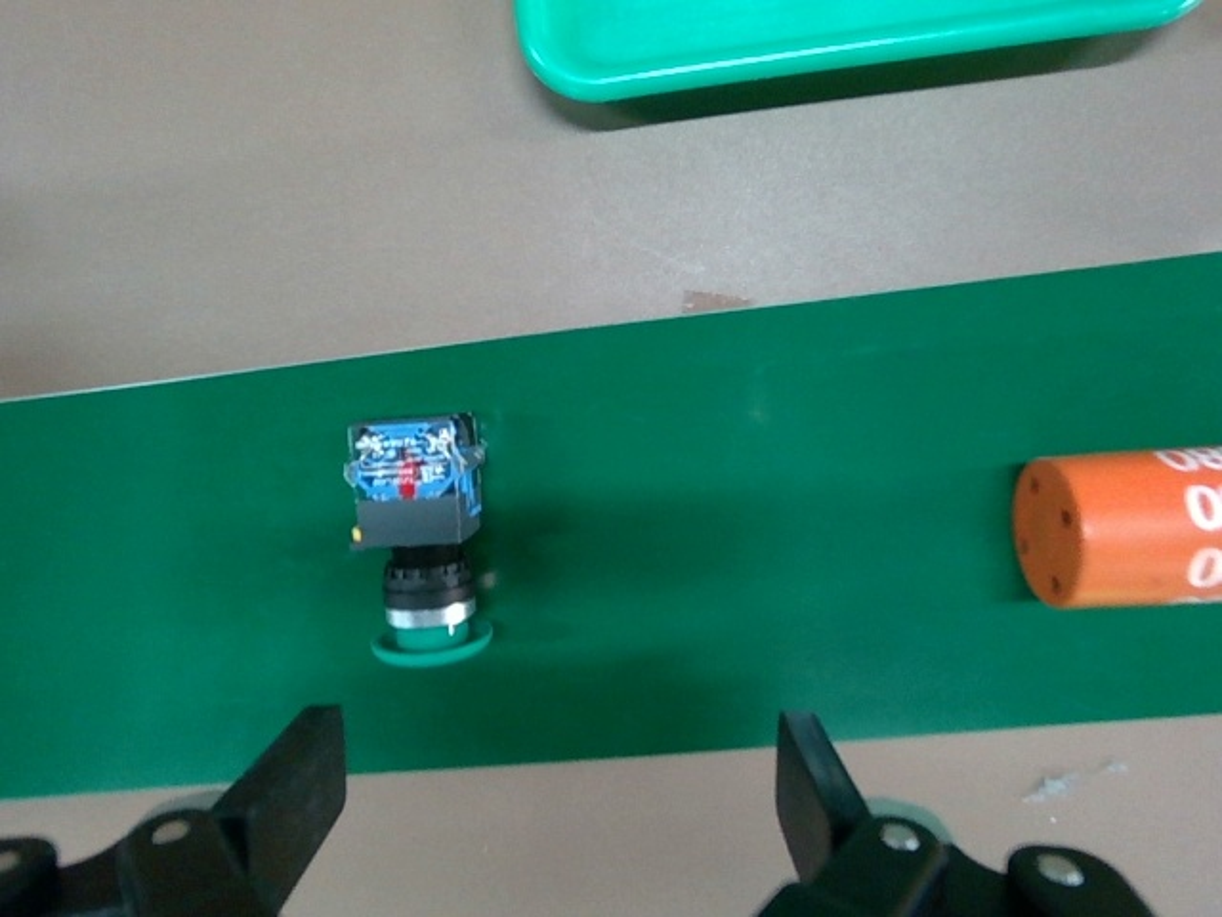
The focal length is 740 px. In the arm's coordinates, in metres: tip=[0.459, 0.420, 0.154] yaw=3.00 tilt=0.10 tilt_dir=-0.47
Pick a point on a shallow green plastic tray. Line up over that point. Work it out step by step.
Shallow green plastic tray: pixel (596, 48)
Going straight down, the gripper lands at: (605, 615)
Gap right in the picture ≈ -0.006 m
Gap up in the picture ≈ 0.214 m
Picture right, in the arm's axes = (cos(yaw), sin(yaw)) = (cos(3.00), sin(3.00)) = (-0.990, 0.141)
Picture up, in the arm's axes = (-sin(yaw), cos(yaw)) = (-0.141, -0.990)
Move = gap right × picture right + gap up × picture up = -0.006 × (-0.990, 0.141) + 0.214 × (-0.141, -0.990) = (-0.024, -0.213) m
Goal = tip + move = (0.459, 0.420) + (-0.024, -0.213) = (0.435, 0.207) m
Distance to move = √((-0.024)² + (-0.213)²) = 0.214 m
Lined up before moving (within 0.02 m)? 0.214 ≥ 0.02, so no
